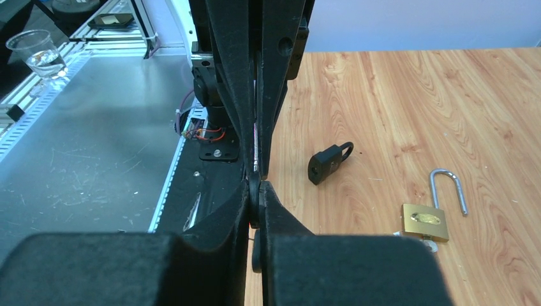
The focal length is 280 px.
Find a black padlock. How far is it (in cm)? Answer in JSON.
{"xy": [325, 162], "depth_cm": 40.7}
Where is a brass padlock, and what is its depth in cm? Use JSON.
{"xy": [423, 218], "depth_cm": 38.1}
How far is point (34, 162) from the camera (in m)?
0.51
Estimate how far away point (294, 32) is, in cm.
14.1
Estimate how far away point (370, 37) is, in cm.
68.9
